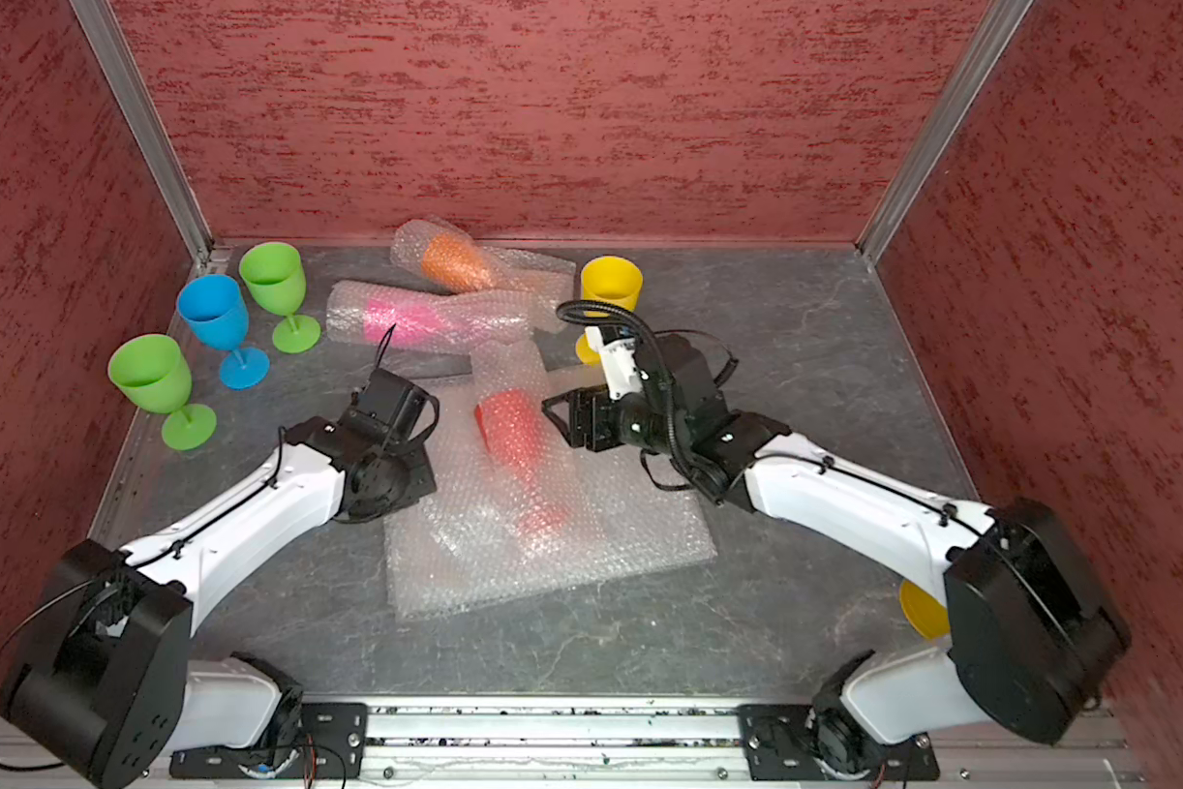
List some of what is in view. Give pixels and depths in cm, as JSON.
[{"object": "blue glass in bubble wrap", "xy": [208, 303], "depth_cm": 99.4}]
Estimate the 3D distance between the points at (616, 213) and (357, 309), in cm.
47.6
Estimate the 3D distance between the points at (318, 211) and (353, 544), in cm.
58.5
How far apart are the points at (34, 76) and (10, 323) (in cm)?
29.5
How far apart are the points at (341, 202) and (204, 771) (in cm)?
81.4
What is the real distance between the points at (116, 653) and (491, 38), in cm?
81.4
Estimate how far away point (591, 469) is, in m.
0.947
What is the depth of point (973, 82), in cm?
99.6
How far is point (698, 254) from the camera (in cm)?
123.0
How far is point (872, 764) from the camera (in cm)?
69.3
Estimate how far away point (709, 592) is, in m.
0.862
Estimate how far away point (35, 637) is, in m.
0.434
